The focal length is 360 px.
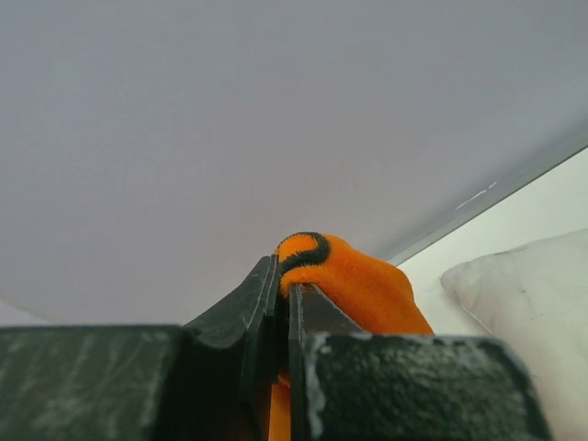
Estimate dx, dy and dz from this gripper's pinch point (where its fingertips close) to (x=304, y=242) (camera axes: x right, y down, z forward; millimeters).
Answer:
(7, -10, -19)

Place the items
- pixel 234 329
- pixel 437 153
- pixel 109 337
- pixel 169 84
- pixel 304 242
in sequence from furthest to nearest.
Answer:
pixel 437 153 → pixel 169 84 → pixel 304 242 → pixel 234 329 → pixel 109 337

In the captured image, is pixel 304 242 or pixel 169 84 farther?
pixel 169 84

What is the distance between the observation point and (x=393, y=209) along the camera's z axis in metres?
0.622

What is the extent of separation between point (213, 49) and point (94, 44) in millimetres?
110

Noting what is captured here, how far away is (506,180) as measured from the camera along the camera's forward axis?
0.690 m

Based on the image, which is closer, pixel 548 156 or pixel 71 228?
pixel 71 228

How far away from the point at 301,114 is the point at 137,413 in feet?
1.469

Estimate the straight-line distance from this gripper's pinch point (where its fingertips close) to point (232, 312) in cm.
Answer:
6.4

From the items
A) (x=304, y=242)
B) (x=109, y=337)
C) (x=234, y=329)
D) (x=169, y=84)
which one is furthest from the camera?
(x=169, y=84)

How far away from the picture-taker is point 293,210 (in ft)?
1.756

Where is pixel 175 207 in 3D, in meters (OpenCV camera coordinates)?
(-0.156, -0.021, 0.456)

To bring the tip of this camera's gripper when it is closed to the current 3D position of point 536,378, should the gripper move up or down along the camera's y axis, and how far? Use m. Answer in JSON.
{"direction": "down", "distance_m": 0.149}

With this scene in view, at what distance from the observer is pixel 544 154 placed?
692 millimetres

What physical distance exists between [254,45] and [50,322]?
1.472 ft

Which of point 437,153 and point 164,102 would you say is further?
point 437,153

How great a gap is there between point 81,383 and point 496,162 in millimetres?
748

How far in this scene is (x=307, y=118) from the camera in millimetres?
456

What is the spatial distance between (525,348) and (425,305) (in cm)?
19.8

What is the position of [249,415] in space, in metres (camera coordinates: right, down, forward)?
(-0.009, 0.038, 0.070)

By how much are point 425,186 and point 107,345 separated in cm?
64.0

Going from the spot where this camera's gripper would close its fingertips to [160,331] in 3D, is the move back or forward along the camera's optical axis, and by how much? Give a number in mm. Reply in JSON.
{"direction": "back", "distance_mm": 115}

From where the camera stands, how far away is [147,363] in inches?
1.27

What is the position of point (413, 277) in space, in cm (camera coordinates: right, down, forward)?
(20.5, 9.4, 63.6)

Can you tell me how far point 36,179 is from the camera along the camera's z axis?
37.4 cm

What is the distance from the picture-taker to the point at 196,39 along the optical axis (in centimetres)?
35.8

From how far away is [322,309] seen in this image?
0.293 ft
